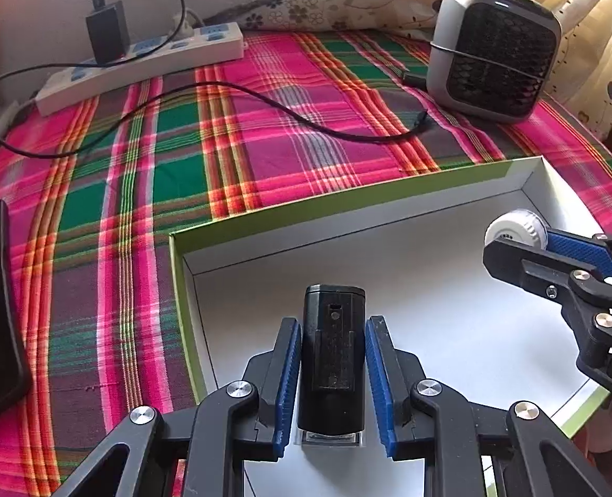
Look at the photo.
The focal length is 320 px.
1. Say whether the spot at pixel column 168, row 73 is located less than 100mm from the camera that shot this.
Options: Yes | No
No
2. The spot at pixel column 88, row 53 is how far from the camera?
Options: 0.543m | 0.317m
0.317m
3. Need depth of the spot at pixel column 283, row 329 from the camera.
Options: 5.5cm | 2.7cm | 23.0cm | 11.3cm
11.3cm
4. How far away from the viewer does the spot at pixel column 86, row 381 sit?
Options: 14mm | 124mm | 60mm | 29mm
124mm
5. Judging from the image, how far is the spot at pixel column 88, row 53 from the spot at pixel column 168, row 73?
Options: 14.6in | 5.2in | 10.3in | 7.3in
7.3in
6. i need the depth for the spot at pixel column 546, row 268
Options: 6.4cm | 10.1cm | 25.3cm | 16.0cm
10.1cm
